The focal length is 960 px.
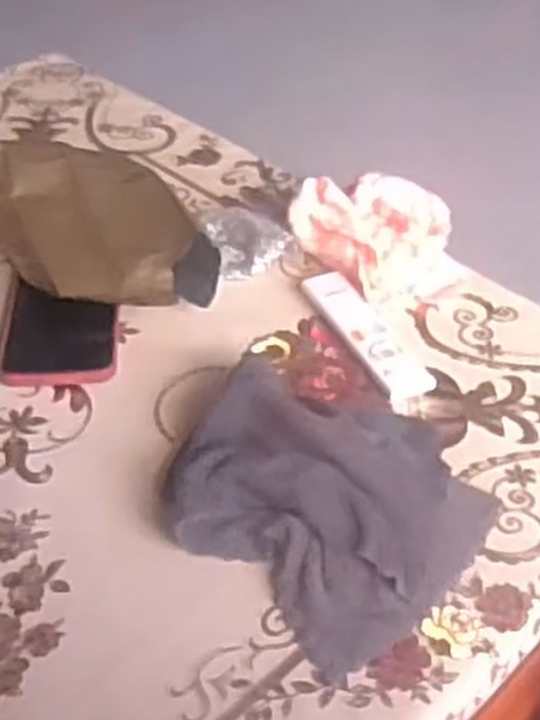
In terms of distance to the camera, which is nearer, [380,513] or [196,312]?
[380,513]

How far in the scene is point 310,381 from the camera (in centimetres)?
67.6

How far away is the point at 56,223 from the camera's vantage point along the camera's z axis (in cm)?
72.9

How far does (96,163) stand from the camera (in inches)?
30.45

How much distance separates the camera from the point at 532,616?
0.54 metres

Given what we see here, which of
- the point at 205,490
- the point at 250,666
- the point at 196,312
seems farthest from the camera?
the point at 196,312

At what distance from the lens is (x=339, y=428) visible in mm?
600

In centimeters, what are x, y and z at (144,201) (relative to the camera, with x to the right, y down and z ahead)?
(-9.7, -12.2, 75.2)

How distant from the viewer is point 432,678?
506mm

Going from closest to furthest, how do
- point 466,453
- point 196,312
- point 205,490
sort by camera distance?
point 205,490, point 466,453, point 196,312

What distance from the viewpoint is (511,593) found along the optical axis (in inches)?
21.54

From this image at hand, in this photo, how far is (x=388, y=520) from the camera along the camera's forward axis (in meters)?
0.56

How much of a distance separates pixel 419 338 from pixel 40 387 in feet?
0.90

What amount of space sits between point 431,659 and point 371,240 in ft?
1.19

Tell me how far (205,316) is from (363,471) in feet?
0.65

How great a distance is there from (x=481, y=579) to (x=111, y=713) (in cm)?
21.9

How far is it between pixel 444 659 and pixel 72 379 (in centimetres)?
31.7

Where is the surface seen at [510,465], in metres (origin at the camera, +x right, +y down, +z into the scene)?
(0.158, 0.069, 0.626)

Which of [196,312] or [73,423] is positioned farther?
[196,312]

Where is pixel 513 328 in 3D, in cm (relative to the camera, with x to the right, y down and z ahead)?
(18.6, -2.4, 73.0)

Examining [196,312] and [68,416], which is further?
[196,312]

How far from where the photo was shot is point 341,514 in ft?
1.84

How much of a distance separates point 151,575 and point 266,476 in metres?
0.09
